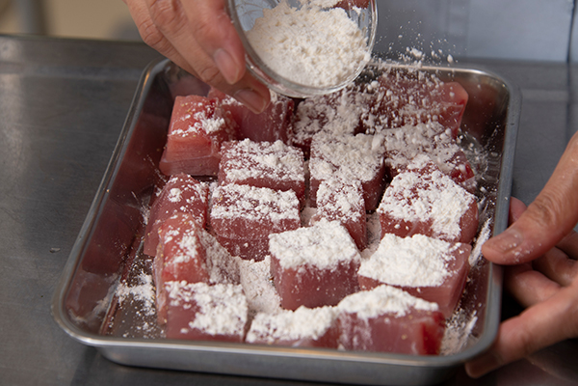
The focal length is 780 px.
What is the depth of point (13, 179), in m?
0.465
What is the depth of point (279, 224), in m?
0.399
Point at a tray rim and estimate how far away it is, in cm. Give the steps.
Position in the image: (286, 351)
Opposite edges: (63, 274), (506, 224)
Apparent span = √((506 − 63)² + (274 − 224)²) = 446 px
Physical span ≈ 20.0 cm
Distance = focal length × physical span ÷ apparent span = 780 × 20.0 ÷ 446 = 35.0 cm
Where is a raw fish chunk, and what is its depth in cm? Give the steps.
Position in the image: (419, 268)
Opposite edges: (362, 261), (466, 276)
Apparent span = √((466 − 362)² + (276 − 261)²) = 105 px
Physical span ≈ 4.9 cm
Distance = focal length × physical span ÷ apparent span = 780 × 4.9 ÷ 105 = 36.4 cm
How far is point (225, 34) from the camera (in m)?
0.340
